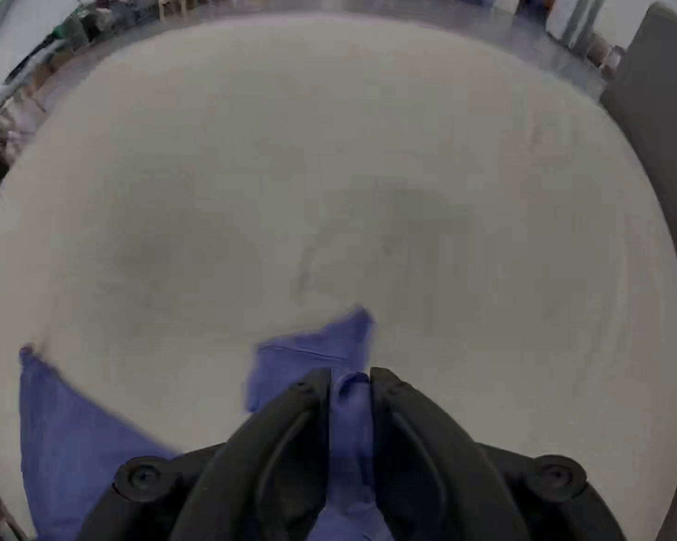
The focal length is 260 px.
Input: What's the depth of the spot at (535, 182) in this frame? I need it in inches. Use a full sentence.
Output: The depth of the spot at (535, 182) is 11.2 inches.
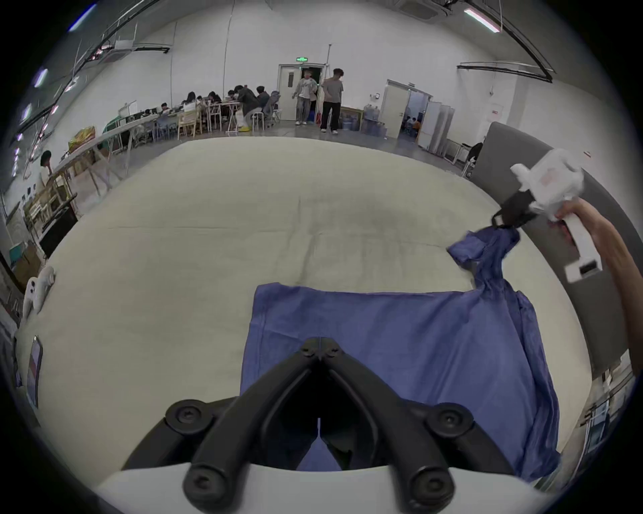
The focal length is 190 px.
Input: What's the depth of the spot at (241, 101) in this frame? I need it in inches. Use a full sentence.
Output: The depth of the spot at (241, 101) is 117.8 inches.
